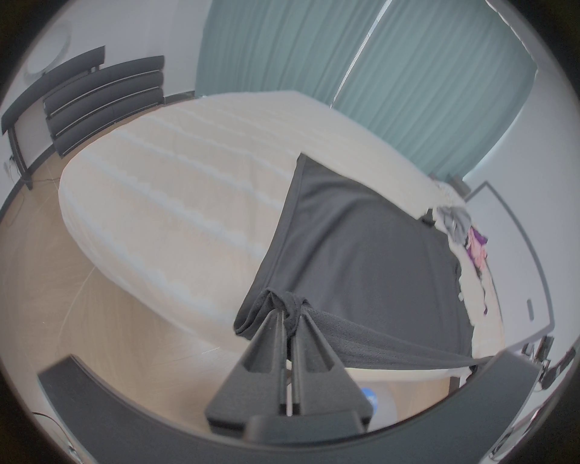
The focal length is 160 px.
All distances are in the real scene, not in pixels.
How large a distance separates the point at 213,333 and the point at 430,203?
2.990 feet

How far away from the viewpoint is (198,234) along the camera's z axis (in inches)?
6.00

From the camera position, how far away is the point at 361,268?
0.193 metres

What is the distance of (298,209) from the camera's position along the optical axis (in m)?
0.222

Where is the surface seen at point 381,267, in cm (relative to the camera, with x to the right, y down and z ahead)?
(13.7, 5.3, 20.9)

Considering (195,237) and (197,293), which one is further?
(195,237)

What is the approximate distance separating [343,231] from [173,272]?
221 millimetres

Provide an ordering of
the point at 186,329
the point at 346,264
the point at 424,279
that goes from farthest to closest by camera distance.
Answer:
the point at 424,279 → the point at 346,264 → the point at 186,329

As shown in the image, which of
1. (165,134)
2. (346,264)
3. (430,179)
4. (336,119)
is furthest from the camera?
(430,179)

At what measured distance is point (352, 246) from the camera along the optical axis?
0.214 m

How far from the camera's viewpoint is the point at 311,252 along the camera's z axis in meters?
0.188

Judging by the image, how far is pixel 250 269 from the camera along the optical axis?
0.155 metres

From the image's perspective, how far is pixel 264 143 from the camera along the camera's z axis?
0.298 metres

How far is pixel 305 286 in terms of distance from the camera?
0.497 feet

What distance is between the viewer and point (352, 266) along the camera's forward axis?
0.189 m

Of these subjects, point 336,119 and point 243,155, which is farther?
point 336,119

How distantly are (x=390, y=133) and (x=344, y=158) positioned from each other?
4.686ft

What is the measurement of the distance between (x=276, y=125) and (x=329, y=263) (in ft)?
1.297

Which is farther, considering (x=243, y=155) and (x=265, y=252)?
(x=243, y=155)

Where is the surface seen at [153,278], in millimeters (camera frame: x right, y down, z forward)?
(-129, 44, 115)

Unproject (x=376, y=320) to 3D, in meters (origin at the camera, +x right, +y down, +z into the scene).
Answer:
(0.103, 0.106, 0.156)

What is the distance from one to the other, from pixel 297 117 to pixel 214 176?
1.579ft

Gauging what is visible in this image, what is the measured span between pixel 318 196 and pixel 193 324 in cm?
24.1
